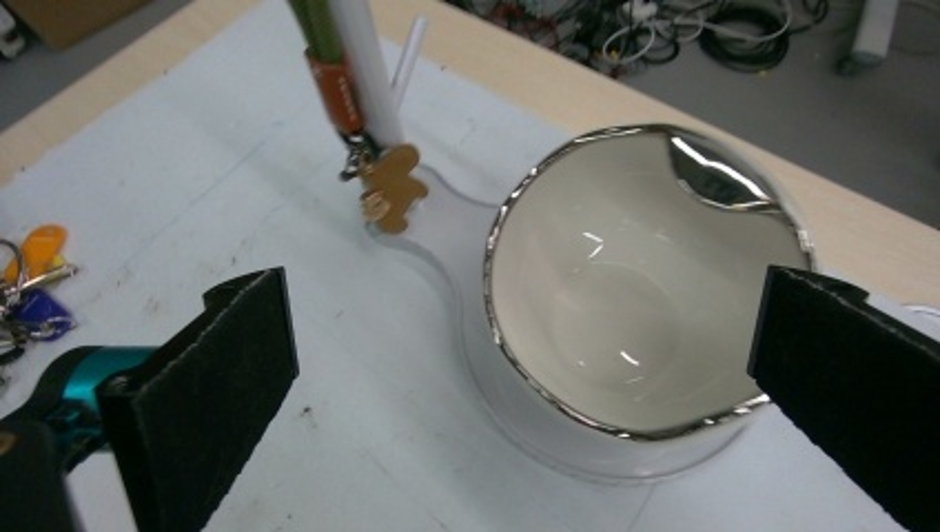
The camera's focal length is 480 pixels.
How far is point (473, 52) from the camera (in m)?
0.408
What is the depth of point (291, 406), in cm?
26.7
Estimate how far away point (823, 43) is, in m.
1.243
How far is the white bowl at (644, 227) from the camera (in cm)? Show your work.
True size ≈ 16.1 cm
Edges: (576, 471), (691, 133)
Apparent size = √((691 − 576)² + (471 − 133)²) = 357 px
Depth = focal length × true size ÷ apparent size = 480 × 16.1 ÷ 357 = 21.6 cm
